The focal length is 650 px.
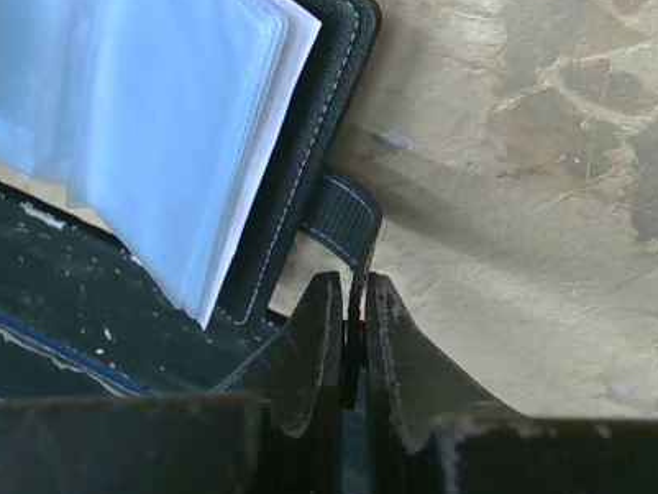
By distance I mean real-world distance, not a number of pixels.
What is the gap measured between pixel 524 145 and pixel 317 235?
2.16 inches

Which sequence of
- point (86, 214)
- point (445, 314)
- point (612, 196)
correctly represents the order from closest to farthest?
point (612, 196), point (445, 314), point (86, 214)

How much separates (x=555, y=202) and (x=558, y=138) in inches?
0.64

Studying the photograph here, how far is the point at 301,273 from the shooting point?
0.633 feet

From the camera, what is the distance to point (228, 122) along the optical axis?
0.142 m

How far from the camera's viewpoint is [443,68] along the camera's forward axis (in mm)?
144

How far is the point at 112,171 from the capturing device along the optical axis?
0.589ft

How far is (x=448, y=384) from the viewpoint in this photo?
0.084 metres

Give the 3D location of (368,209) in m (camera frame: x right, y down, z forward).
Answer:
(0.010, -0.009, 0.155)

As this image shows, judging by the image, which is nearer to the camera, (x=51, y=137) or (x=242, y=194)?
(x=242, y=194)

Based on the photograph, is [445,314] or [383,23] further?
[445,314]

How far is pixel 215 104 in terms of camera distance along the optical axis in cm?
14.4

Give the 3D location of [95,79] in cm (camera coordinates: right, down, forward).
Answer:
(-6.1, -4.4, 16.9)

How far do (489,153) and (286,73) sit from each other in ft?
0.170

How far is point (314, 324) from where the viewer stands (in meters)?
0.110

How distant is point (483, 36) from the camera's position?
0.449 feet

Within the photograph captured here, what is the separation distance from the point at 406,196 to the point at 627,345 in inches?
2.69

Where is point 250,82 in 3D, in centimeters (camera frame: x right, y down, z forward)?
(-1.6, -3.4, 13.4)

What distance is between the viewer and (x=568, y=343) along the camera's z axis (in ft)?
0.554

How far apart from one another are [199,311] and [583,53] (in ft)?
0.373

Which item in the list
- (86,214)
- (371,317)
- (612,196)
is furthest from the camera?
(86,214)

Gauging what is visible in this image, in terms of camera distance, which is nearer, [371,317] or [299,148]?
[371,317]

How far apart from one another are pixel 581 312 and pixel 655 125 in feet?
0.173
